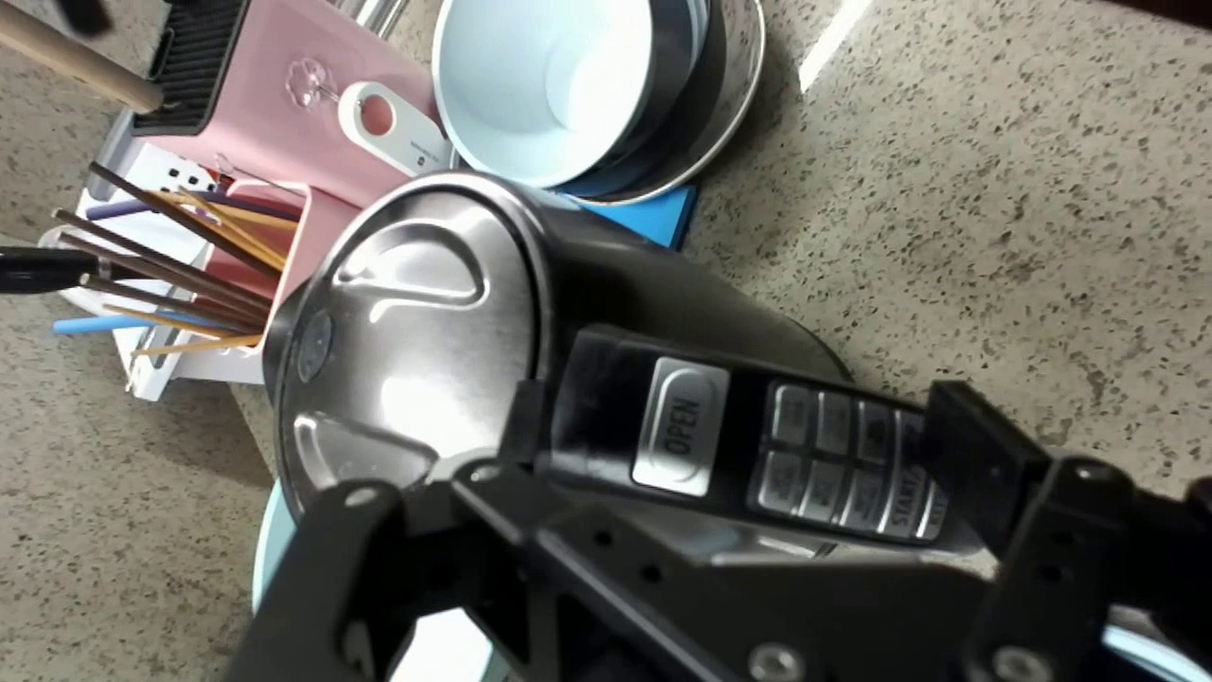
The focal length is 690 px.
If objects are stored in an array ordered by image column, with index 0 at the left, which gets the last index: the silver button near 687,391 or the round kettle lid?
the silver button
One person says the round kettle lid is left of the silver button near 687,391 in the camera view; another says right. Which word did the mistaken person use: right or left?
right
